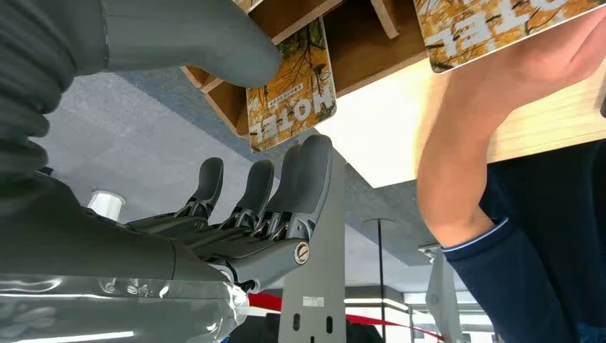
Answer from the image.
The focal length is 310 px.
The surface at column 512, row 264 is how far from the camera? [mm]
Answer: 372 millimeters
